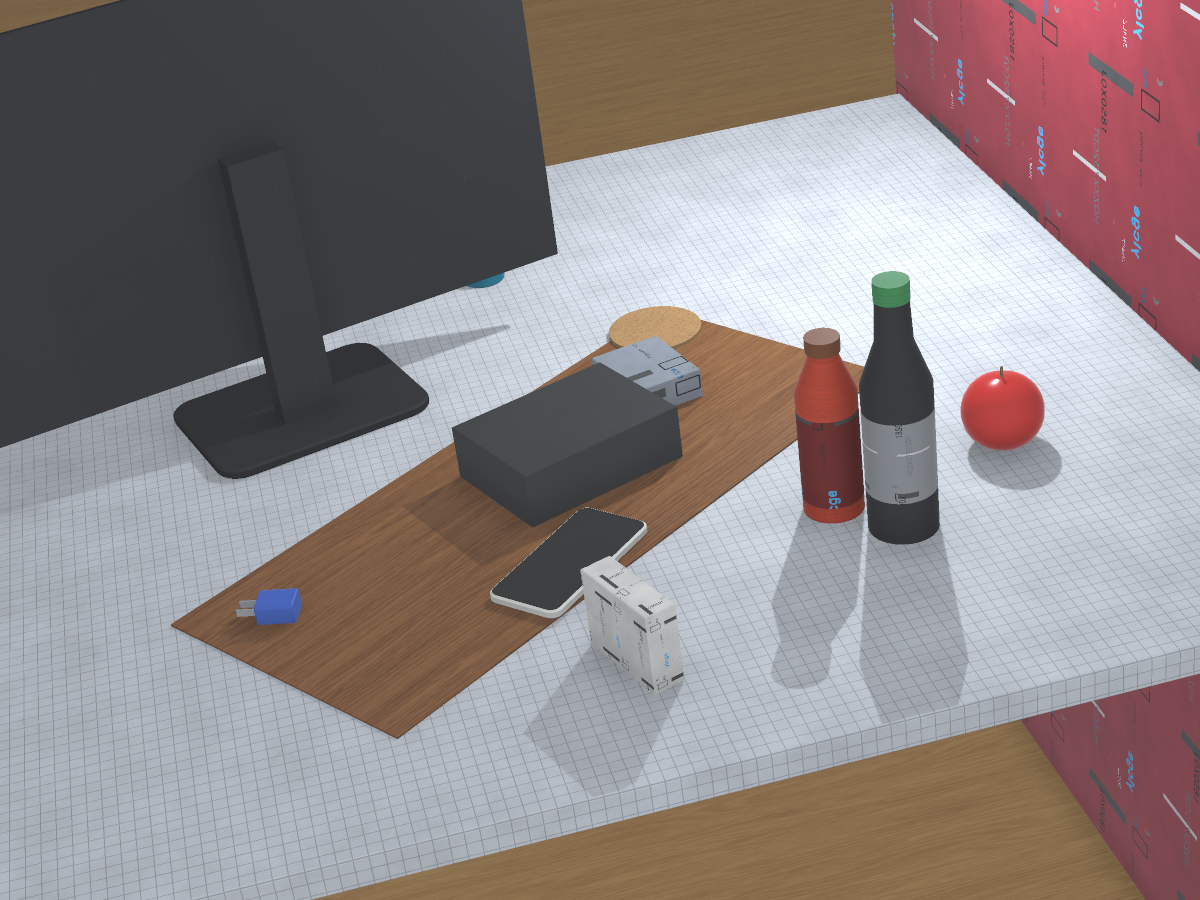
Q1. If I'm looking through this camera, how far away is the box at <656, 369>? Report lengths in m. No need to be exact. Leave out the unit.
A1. 2.0

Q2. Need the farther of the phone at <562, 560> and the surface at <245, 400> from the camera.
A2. surface at <245, 400>

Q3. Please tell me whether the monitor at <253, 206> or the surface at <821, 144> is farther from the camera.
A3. surface at <821, 144>

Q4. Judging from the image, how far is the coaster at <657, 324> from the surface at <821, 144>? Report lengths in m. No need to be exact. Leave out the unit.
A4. 0.5

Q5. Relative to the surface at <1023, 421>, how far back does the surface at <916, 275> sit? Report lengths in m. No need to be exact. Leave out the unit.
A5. 0.3

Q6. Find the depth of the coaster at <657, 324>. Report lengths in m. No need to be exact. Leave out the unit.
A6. 2.1

